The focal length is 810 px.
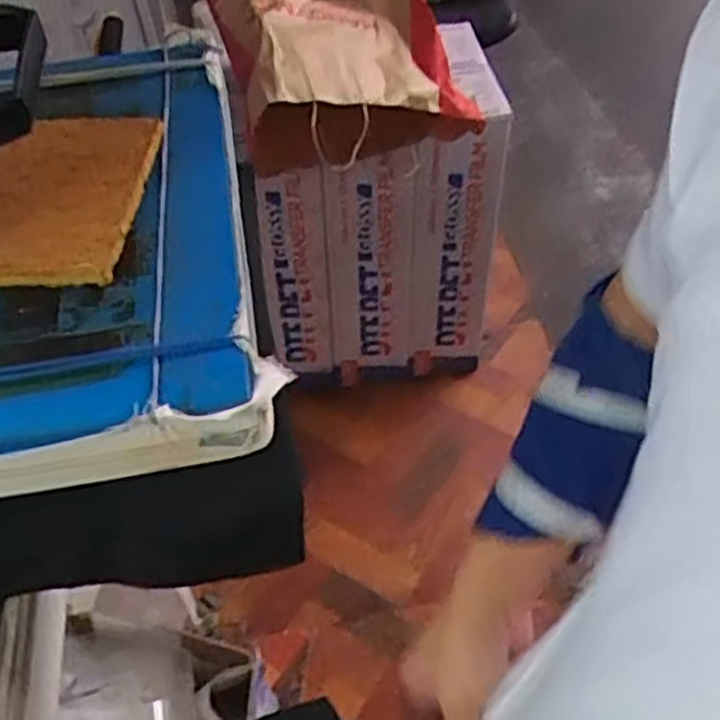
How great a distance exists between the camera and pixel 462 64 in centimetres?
136.9

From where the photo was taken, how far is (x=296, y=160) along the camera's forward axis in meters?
1.133

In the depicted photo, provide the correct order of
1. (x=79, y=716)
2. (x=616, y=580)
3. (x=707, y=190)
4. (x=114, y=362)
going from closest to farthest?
(x=707, y=190) < (x=616, y=580) < (x=114, y=362) < (x=79, y=716)

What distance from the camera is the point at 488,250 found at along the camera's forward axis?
5.063 ft

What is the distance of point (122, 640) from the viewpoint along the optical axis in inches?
41.86

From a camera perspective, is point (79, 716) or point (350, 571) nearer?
point (79, 716)

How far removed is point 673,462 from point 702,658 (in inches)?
2.65

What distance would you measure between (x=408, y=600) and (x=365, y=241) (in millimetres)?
638

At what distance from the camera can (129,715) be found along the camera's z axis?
3.387 ft

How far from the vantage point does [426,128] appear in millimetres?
1154

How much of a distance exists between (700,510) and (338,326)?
1.348 metres

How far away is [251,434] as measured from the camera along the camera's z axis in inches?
18.60

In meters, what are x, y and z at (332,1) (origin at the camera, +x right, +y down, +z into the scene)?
(-0.040, -0.520, 1.157)

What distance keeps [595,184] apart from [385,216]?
1.140 metres

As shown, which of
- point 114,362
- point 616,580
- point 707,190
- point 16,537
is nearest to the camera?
point 707,190

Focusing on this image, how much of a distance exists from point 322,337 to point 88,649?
29.84 inches

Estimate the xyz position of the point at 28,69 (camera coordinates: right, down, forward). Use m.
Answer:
(-0.234, -0.205, 0.562)

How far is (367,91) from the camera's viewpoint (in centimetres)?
111.1

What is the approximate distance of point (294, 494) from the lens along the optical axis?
0.599m

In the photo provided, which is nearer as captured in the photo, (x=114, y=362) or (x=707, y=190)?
(x=707, y=190)

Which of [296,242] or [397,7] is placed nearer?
[397,7]

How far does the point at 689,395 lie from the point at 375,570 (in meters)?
1.254

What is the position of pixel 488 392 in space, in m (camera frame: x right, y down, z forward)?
(0.273, 0.067, 1.735)
